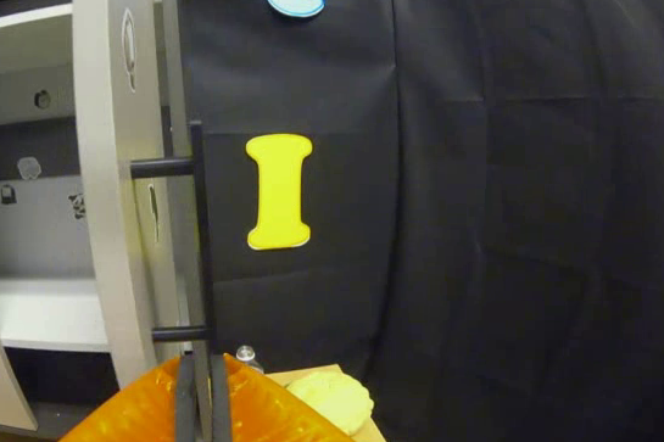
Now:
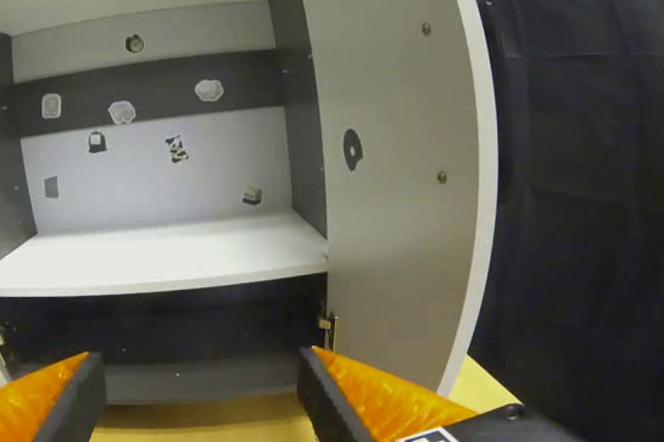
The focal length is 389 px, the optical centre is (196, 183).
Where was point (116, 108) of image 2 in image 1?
[24, 164]
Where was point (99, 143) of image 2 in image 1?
[9, 195]
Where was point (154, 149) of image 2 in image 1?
[58, 204]
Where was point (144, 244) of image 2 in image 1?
[35, 298]
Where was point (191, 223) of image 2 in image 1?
[91, 278]
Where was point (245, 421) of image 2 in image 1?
out of view
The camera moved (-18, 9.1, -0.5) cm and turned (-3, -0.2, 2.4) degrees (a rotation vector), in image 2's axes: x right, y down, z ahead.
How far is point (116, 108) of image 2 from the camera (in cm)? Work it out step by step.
Same point in image 1: (24, 164)
Lens distortion: too large to triangulate
Depth by eye ≈ 69.7 cm
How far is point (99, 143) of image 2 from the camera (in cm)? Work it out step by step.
Same point in image 1: (9, 195)
Lens distortion: too large to triangulate
Depth by eye ≈ 70.9 cm
